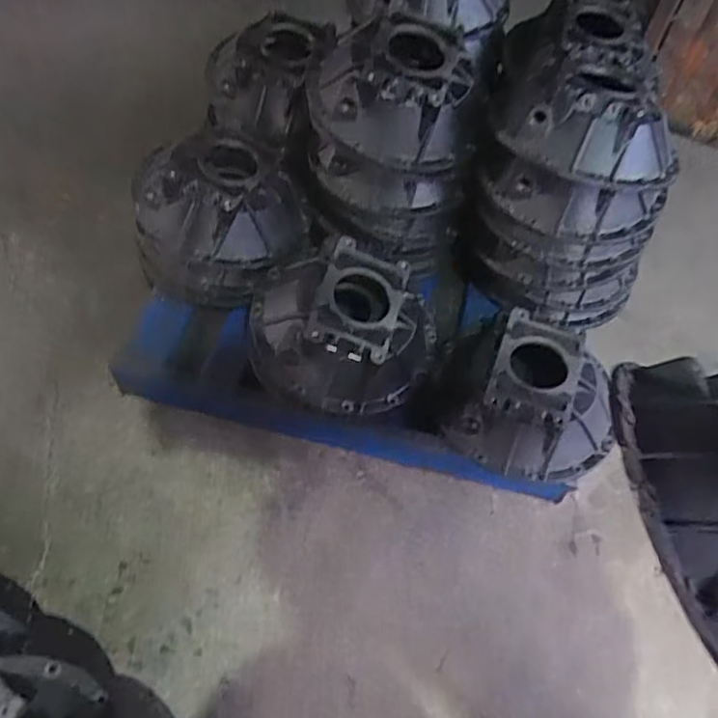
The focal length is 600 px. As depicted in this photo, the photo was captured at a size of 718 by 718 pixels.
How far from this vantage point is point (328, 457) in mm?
1307

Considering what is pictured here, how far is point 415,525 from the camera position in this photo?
125.3 centimetres

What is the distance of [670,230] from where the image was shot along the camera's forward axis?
1.905m

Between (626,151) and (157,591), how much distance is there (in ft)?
3.876

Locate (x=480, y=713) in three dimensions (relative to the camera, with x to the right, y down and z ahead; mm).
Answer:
(212, 619, 1052)

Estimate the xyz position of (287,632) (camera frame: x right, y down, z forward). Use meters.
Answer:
(-0.131, 0.498, 1.097)

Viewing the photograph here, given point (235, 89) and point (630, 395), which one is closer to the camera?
point (630, 395)

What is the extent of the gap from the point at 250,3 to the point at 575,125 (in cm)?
94.1

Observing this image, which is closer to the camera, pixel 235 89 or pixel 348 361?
pixel 348 361

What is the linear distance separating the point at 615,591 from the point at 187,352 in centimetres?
97.8

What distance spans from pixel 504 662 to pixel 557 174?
0.910 metres

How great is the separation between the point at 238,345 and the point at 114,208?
0.629 meters

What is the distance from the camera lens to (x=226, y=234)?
3.922ft

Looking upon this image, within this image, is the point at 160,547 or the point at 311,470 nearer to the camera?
the point at 160,547

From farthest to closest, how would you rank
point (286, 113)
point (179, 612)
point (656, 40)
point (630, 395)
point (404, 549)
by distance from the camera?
1. point (656, 40)
2. point (286, 113)
3. point (404, 549)
4. point (179, 612)
5. point (630, 395)

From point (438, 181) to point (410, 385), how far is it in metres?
0.432

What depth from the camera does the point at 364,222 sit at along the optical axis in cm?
134.1

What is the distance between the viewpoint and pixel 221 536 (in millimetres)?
1190

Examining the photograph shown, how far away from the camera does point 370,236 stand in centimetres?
137.3

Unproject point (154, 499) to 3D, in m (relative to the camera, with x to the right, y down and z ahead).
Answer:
(-0.413, 0.284, 1.219)

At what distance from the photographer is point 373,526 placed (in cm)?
125.2

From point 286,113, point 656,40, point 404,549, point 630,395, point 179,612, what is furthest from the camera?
point 656,40

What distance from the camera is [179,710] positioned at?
100.4cm
